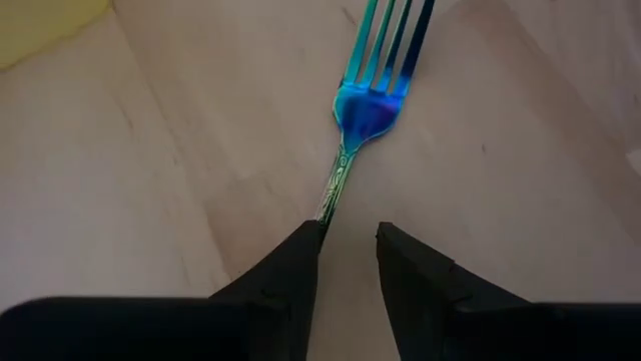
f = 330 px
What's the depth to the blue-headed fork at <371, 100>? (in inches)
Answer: 4.5 inches
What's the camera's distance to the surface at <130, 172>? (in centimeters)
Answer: 12.9 centimeters
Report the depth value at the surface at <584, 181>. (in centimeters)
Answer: 10.7 centimeters
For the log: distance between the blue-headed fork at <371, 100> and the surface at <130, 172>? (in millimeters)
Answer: 98 millimeters
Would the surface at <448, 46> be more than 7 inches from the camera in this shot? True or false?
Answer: False
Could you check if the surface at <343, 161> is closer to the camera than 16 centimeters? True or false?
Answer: True
